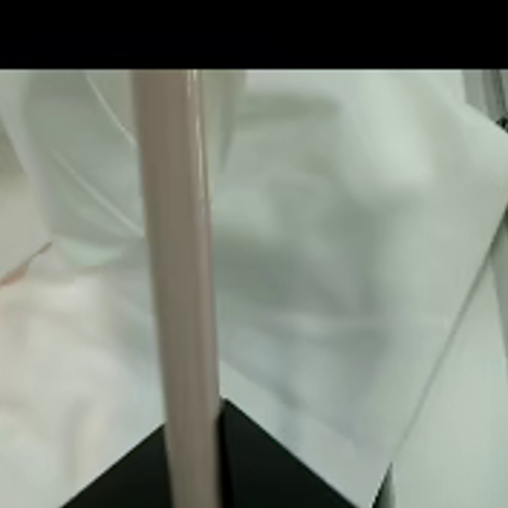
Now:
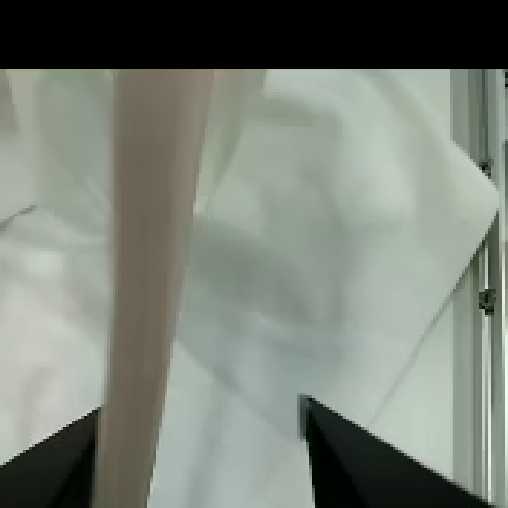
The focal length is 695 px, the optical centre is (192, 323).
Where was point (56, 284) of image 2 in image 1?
[82, 315]
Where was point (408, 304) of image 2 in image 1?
[443, 276]
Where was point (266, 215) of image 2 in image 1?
[281, 211]
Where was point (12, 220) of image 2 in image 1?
[32, 261]
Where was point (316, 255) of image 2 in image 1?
[338, 243]
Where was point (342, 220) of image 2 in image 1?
[359, 203]
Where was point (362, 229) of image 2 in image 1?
[382, 208]
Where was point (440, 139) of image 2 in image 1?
[450, 103]
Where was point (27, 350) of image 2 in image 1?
[63, 384]
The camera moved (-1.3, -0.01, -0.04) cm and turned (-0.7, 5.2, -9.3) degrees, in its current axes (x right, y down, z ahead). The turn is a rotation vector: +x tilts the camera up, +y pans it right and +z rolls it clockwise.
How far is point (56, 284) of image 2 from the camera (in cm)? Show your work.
Match in image 1: (82, 315)
Lens distortion: small
With the camera's turn undone = (82, 315) rotated by (0.7, -5.2, 9.3) degrees = (20, 283)
Disparity in x = 20 - 56 = -36 px
Pixels from centre = 20 - 192 = -172 px
Depth = (focal length · move right - pixels from centre · move ahead) / disparity = (695 · (-1.3) - (-172) · (-0.04)) / (-36) = (-903.5 - 6.88) / (-36) = -910.38 / (-36) = 25.3 cm
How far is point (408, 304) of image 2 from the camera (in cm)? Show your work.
Match in image 1: (443, 276)
Lens distortion: small
With the camera's turn undone = (443, 276) rotated by (0.7, -5.2, 9.3) degrees = (379, 304)
Disparity in x = 379 - 408 = -29 px
Pixels from centre = 379 - 192 = 187 px
Depth = (focal length · move right - pixels from centre · move ahead) / disparity = (695 · (-1.3) - 187 · (-0.04)) / (-29) = (-903.5 - (-7.48)) / (-29) = -896.02 / (-29) = 30.9 cm
